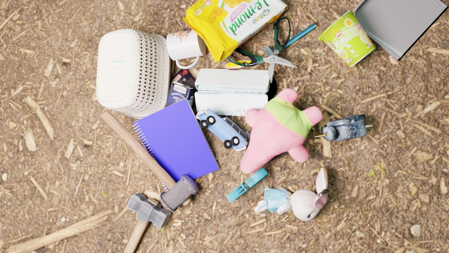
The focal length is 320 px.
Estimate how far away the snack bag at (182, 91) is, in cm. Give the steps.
Edge pixels: (187, 69), (166, 106)
Physical size across the view ≈ 12.1 cm
Apparent size = √((187 - 166)² + (106 - 69)²) = 43 px
Distance = focal length × physical size / apparent size = 320 × 12.1 / 43 = 90.0 cm
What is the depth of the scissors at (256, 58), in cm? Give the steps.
Edge pixels: (225, 66), (289, 21)
Physical size across the view ≈ 20.5 cm
Apparent size = √((289 - 225)² + (66 - 21)²) = 78 px
Distance = focal length × physical size / apparent size = 320 × 20.5 / 78 = 84.1 cm
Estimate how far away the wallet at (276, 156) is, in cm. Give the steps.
Edge pixels: (246, 131), (284, 155)
Physical size across the view ≈ 11.9 cm
Apparent size = √((284 - 246)² + (155 - 131)²) = 45 px
Distance = focal length × physical size / apparent size = 320 × 11.9 / 45 = 84.6 cm
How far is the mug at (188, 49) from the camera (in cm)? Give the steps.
Edge pixels: (166, 47), (206, 47)
Physical size across the view ≈ 11.0 cm
Apparent size = 206 - 166 = 40 px
Distance = focal length × physical size / apparent size = 320 × 11.0 / 40 = 88.0 cm
